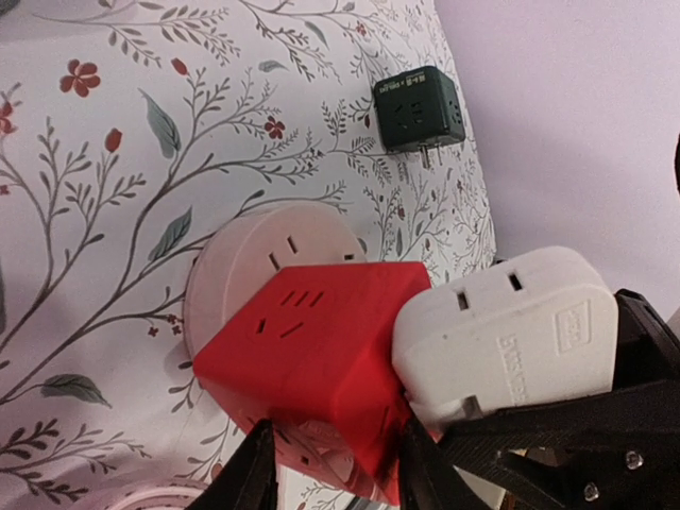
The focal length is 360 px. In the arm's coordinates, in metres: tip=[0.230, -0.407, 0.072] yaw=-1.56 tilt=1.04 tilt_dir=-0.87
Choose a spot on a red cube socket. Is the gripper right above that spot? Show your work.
Red cube socket: at (301, 360)
Spot straight below the gripper: (337, 437)
Gap right in the image ≈ -0.010 m
Gap up in the image ≈ 0.024 m
Image right, in the arm's axes = (cos(yaw), sin(yaw)) = (cos(-1.56), sin(-1.56)) = (0.011, -1.000)
Image up, in the arm's axes = (-sin(yaw), cos(yaw)) = (1.000, 0.011)
Move = gap right * image right + gap up * image up = -0.010 * (0.011, -1.000) + 0.024 * (1.000, 0.011) = (0.024, 0.010) m
Target = tip + move = (0.230, -0.407) + (0.024, 0.010) = (0.254, -0.397) m
Length of the move = sqrt(0.024^2 + 0.010^2) = 0.026 m
Lined up (within 0.02 m)? 0.026 >= 0.02, so no
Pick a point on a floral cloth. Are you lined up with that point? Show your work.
Floral cloth: at (159, 119)
Spot straight below the gripper: (337, 437)
Gap right in the image ≈ -0.026 m
Gap up in the image ≈ 0.112 m
Image right, in the arm's axes = (cos(yaw), sin(yaw)) = (cos(-1.56), sin(-1.56)) = (0.011, -1.000)
Image up, in the arm's axes = (-sin(yaw), cos(yaw)) = (1.000, 0.011)
Move = gap right * image right + gap up * image up = -0.026 * (0.011, -1.000) + 0.112 * (1.000, 0.011) = (0.112, 0.027) m
Target = tip + move = (0.230, -0.407) + (0.112, 0.027) = (0.342, -0.380) m
Length of the move = sqrt(0.112^2 + 0.027^2) = 0.115 m
Lined up (within 0.02 m)? 0.115 >= 0.02, so no
